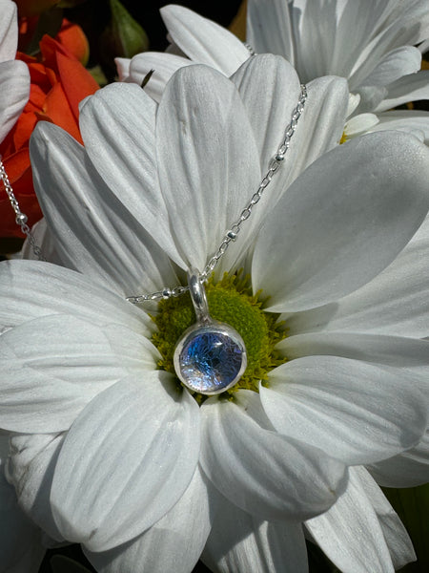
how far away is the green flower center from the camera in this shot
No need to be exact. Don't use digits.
one hundred twenty-six millimetres

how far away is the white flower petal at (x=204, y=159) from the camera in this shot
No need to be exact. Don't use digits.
one hundred nineteen millimetres

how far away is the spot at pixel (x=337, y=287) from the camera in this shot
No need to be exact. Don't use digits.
one hundred eighteen millimetres

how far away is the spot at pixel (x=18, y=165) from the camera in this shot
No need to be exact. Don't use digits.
one hundred twenty-five millimetres

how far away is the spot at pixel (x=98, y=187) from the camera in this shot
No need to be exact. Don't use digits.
one hundred seventeen millimetres

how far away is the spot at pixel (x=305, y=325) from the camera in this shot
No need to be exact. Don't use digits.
one hundred twenty-six millimetres

